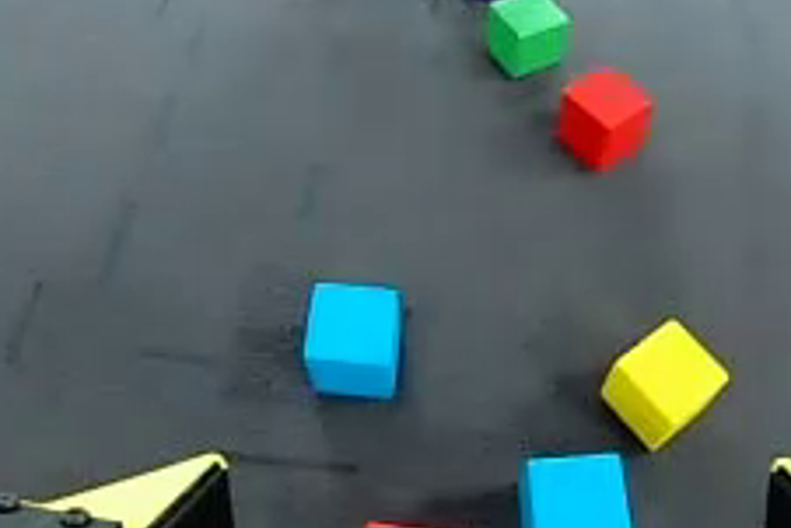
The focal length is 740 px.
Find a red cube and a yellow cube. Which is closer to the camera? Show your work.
Red cube: at (607, 113), depth ≈ 32.1 cm
Yellow cube: at (659, 386), depth ≈ 24.3 cm
Compare the depths: 24.3 < 32.1
Closer: yellow cube
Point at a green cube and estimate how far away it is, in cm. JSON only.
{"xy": [526, 29], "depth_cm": 35.6}
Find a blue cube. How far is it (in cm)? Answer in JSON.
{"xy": [575, 491], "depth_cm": 21.9}
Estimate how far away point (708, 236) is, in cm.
32.2
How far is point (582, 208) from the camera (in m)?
0.328
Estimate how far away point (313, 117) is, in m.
0.349
